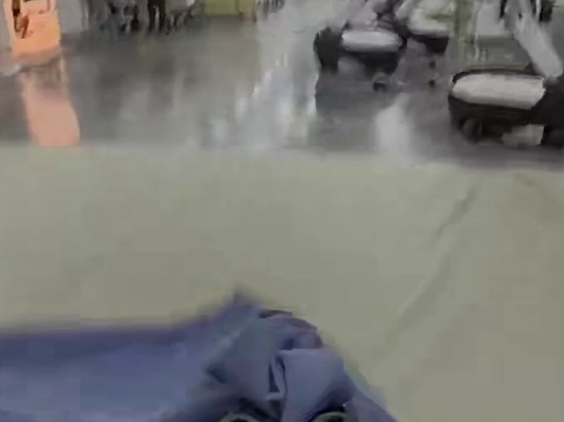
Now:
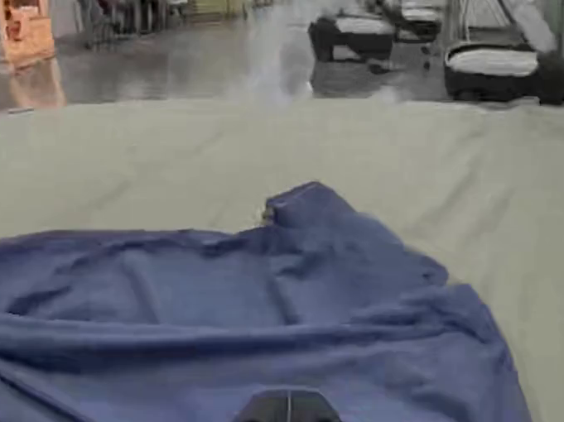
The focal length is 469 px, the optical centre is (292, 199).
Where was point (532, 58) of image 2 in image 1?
[538, 85]
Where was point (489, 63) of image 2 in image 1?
[493, 91]
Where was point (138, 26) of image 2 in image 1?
[145, 27]
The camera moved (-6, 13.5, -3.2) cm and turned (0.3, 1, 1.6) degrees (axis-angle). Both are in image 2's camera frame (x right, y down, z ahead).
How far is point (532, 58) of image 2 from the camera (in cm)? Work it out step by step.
In image 1: (538, 85)
Lens distortion: too large to triangulate
Depth by eye ≈ 221.3 cm
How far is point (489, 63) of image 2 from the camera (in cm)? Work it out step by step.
In image 1: (493, 91)
Lens distortion: too large to triangulate
Depth by eye ≈ 226.1 cm
